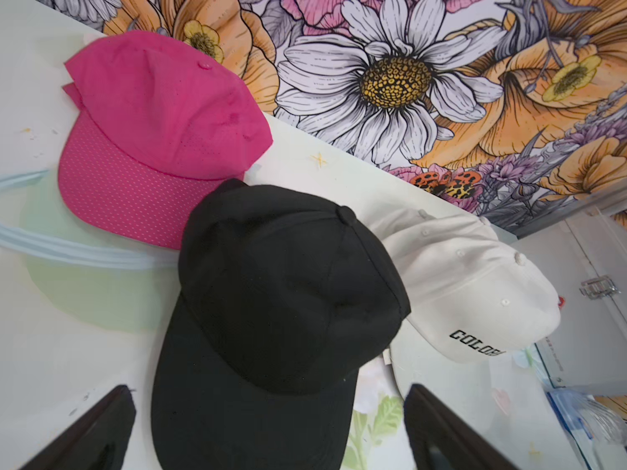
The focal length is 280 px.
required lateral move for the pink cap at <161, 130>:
Left
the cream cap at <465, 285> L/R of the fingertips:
Right
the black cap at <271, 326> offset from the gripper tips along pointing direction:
8.0 cm
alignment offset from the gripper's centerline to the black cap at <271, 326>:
0.1 cm to the left, 4.2 cm down
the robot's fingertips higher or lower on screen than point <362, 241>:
Lower
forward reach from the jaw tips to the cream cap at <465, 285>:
18.6 cm
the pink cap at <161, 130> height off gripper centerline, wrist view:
5.7 cm up
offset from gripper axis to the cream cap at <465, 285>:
20.6 cm to the right, 8.7 cm down
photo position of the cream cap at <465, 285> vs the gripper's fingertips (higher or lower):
Higher
